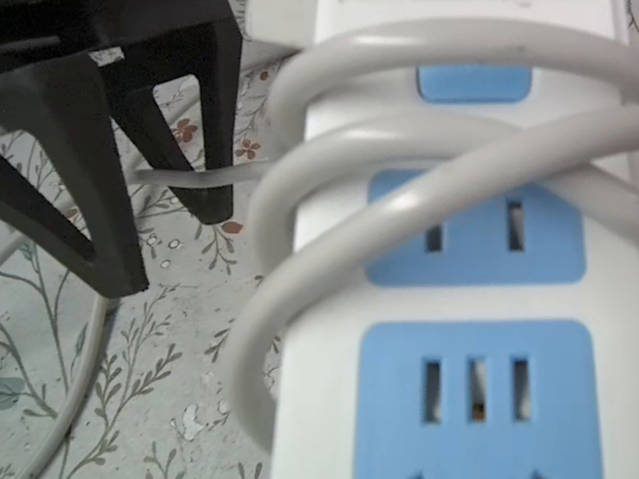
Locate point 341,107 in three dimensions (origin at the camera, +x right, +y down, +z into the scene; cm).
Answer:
(0.4, -2.0, 9.1)

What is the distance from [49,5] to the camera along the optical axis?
184mm

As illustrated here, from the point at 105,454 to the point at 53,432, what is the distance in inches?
1.04

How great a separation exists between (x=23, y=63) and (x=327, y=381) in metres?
0.146

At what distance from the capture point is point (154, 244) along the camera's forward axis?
0.349 m

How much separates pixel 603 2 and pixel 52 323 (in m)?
0.315

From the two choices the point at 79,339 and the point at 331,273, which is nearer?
the point at 331,273

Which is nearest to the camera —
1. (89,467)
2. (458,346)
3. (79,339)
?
(458,346)

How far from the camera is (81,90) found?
18.5 cm

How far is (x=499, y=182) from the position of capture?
0.071 meters

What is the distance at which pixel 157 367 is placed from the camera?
310 millimetres

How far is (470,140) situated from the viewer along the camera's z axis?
76 millimetres

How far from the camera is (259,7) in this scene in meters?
0.168

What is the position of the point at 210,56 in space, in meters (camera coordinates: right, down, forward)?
(-0.036, -0.063, 0.216)

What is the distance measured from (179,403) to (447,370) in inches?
9.48

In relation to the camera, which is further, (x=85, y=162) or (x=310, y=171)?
(x=85, y=162)

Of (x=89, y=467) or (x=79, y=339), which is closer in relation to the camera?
(x=89, y=467)

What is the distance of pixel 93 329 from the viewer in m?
0.326

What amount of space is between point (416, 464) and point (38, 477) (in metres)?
0.265

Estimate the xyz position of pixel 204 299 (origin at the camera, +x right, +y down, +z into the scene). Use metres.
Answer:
(-0.055, 0.029, 0.324)

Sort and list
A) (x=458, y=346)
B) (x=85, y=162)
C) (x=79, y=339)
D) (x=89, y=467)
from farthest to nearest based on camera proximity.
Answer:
(x=79, y=339) → (x=89, y=467) → (x=85, y=162) → (x=458, y=346)

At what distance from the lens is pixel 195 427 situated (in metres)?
0.290
